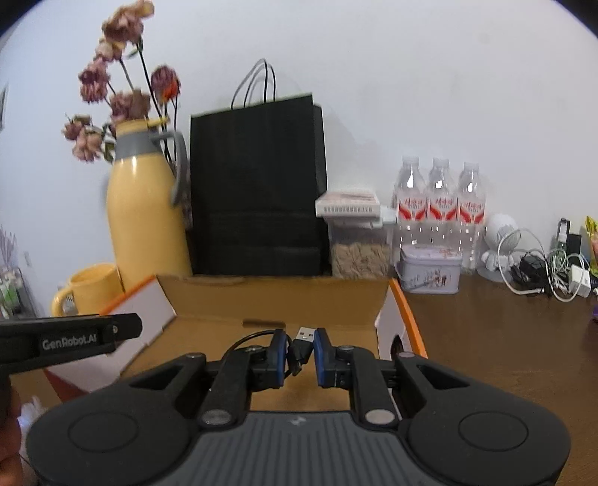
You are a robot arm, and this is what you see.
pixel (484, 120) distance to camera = 412 mm
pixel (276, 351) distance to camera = 103 mm
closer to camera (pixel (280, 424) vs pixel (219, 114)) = pixel (280, 424)
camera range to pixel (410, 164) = 463 mm
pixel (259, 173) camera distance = 457 mm
